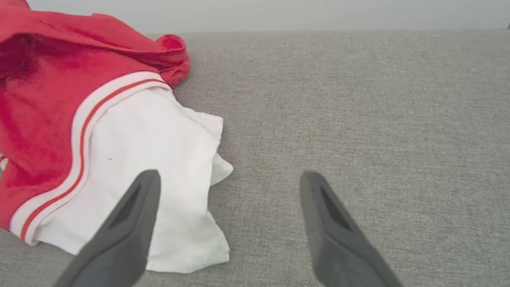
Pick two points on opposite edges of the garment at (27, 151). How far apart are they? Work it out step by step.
True span ~ 14.0 cm
Edges: (13, 233), (52, 12)
Span in pixels = sqrt((52 - 13)**2 + (233 - 12)**2) = 224 px
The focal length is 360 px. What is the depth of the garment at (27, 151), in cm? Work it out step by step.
Distance = focal length * true span / span in pixels = 360 * 14.0 / 224 = 22.5 cm
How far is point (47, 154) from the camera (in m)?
0.230
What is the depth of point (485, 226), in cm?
18.7
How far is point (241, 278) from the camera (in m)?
0.185
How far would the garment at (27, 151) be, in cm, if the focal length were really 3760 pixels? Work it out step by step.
Distance = focal length * true span / span in pixels = 3760 * 14.0 / 224 = 235.0 cm
